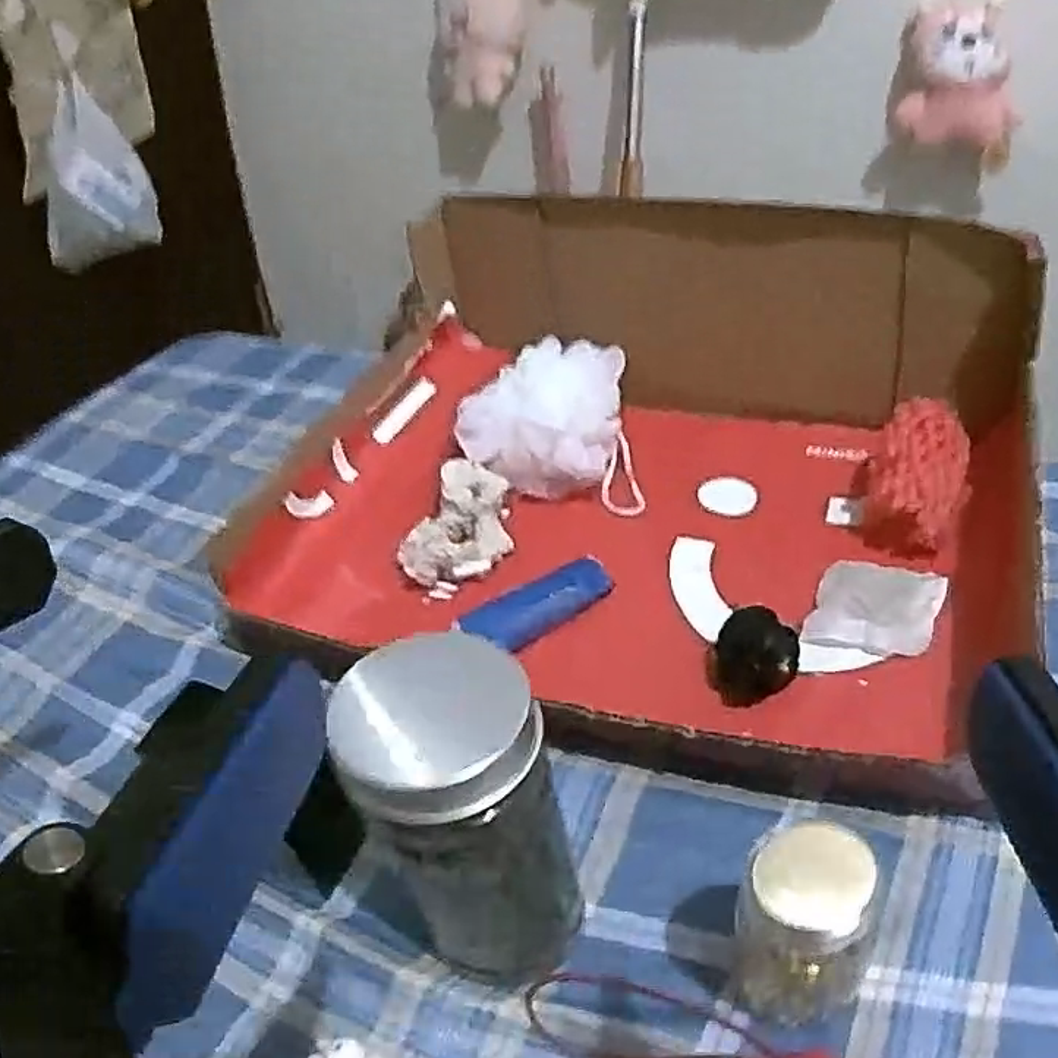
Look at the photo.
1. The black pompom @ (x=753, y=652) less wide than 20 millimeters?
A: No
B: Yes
A: No
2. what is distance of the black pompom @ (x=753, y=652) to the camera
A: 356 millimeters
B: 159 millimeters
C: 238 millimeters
A: 356 millimeters
